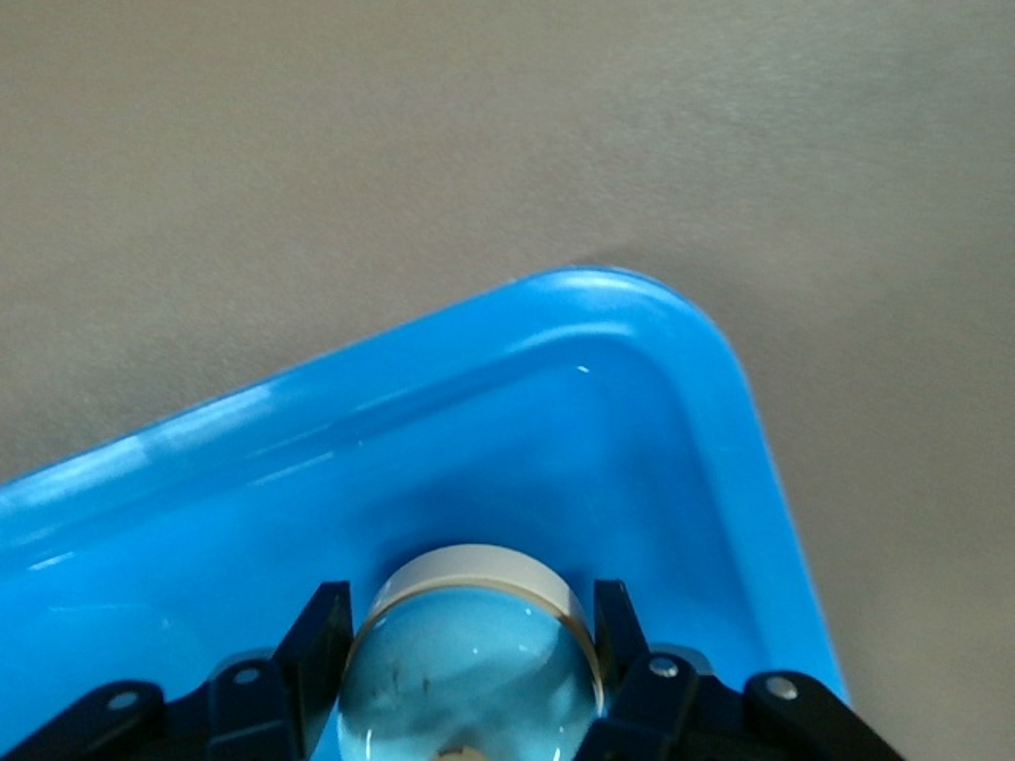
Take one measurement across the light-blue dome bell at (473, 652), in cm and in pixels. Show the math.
True span: about 5.3 cm
Opposite edges: (349, 652), (595, 652)
Span in pixels = 595 - 349 = 246 px
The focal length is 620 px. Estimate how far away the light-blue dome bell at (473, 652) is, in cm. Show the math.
Distance = focal length * true span / span in pixels = 620 * 5.3 / 246 = 13.4 cm
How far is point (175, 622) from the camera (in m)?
0.17
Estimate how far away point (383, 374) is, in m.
0.13
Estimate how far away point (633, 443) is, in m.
0.16
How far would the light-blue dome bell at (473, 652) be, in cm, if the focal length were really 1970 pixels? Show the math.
Distance = focal length * true span / span in pixels = 1970 * 5.3 / 246 = 42.4 cm
